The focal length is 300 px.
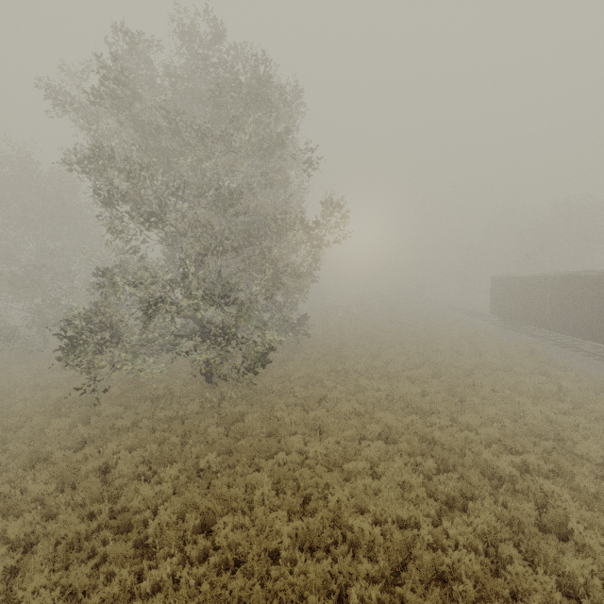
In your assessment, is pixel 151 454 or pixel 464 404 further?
pixel 464 404

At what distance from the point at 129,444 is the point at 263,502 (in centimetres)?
565

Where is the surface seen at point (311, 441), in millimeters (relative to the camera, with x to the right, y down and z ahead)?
(335, 4703, 10203)

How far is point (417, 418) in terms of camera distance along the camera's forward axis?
11.0 m

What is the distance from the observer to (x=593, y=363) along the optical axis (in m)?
16.7

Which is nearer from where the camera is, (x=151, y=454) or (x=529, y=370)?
(x=151, y=454)

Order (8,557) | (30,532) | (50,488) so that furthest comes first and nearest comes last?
(50,488)
(30,532)
(8,557)

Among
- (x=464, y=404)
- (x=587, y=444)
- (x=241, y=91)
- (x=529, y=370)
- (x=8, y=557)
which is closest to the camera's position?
(x=8, y=557)

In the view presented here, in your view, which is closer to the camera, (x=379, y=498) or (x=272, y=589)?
(x=272, y=589)

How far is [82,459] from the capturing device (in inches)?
368

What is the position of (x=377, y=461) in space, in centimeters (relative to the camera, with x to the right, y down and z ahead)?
(224, 471, 889)

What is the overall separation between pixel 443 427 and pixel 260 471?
272 inches

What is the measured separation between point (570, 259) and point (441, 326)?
18.5 m

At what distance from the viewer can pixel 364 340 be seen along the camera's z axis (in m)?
25.7

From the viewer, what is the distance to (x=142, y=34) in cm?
1199

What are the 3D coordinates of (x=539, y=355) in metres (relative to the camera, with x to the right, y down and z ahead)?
(14.87, 3.34, 18.92)

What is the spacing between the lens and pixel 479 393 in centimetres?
1364

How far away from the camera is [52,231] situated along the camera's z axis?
24.8 m

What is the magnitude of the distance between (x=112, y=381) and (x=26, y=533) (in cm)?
1017

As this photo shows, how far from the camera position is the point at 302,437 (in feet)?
34.5
